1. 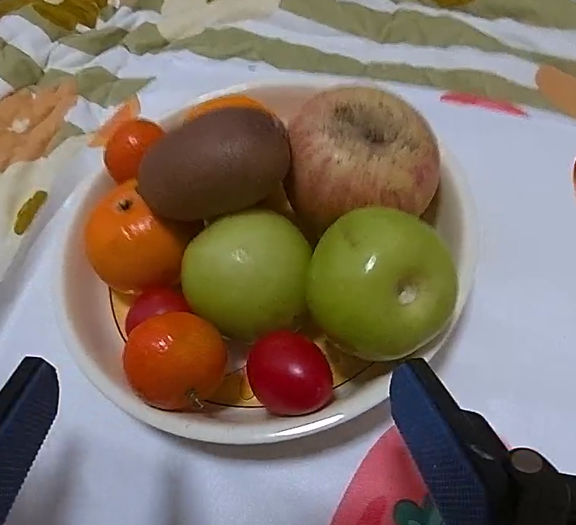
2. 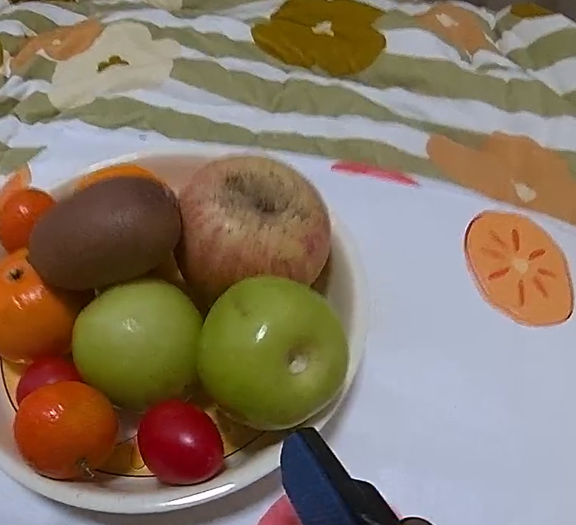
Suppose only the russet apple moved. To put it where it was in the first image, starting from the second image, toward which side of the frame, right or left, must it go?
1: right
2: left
1: right
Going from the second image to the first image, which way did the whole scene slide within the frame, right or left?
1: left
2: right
2: right
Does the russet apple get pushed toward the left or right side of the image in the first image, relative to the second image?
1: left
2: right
2: right
